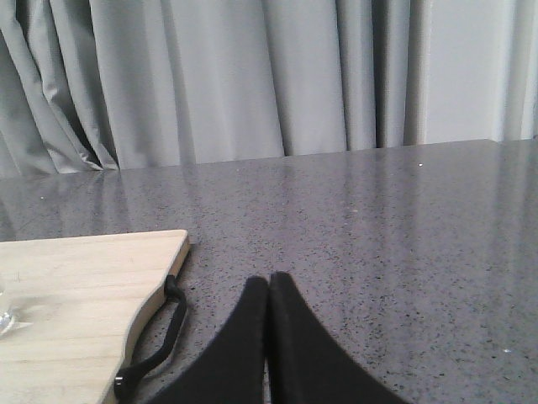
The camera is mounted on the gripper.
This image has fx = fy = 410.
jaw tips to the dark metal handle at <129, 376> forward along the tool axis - 8.2 cm.
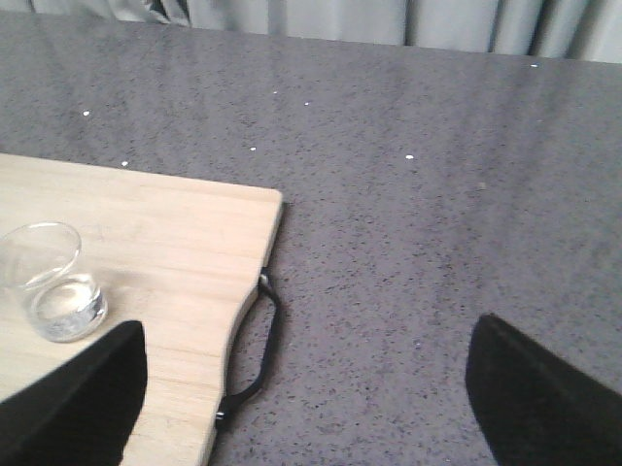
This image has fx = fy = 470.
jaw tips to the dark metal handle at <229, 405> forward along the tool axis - 12.2 cm.
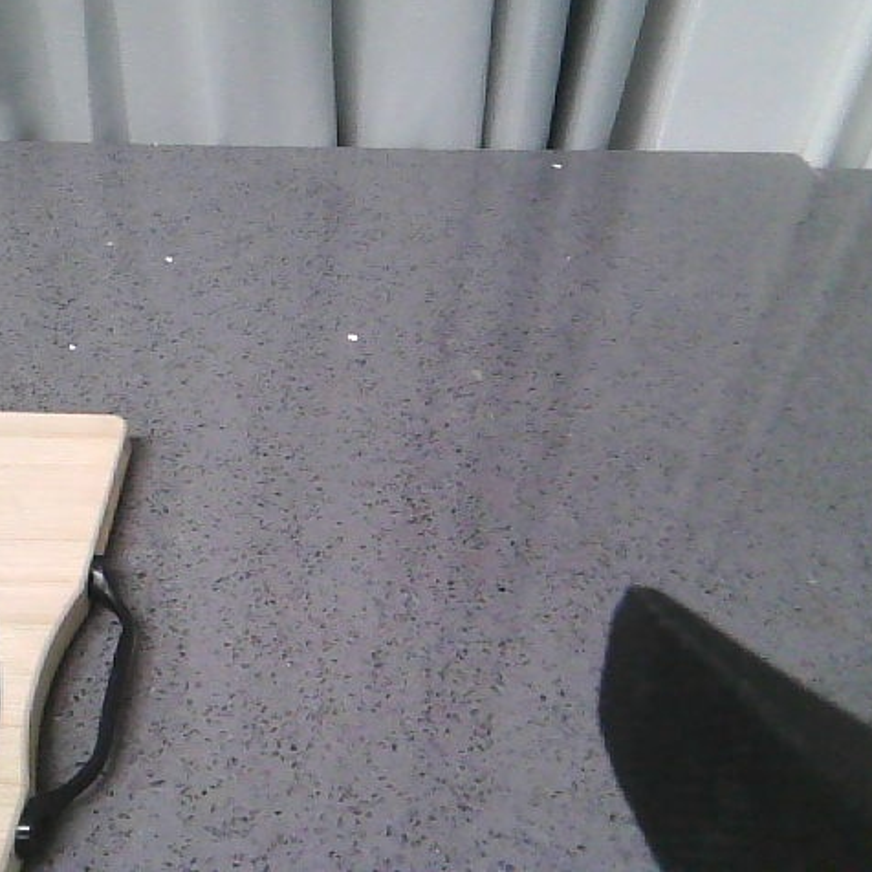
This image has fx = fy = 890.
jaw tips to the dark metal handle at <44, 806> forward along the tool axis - 12.6 cm.
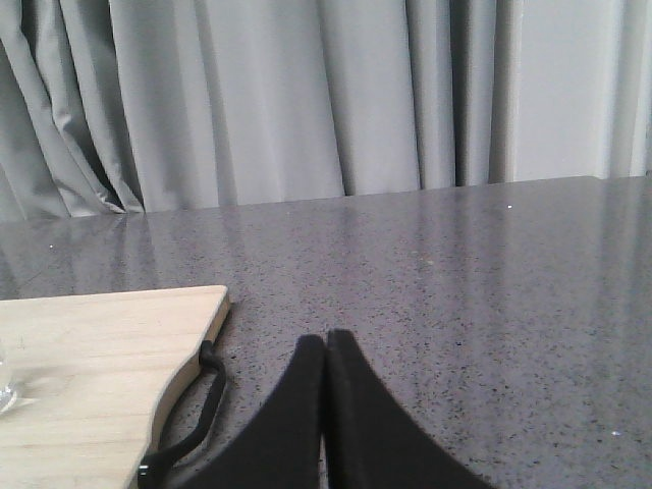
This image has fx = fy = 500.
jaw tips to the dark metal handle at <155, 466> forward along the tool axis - 7.9 cm.
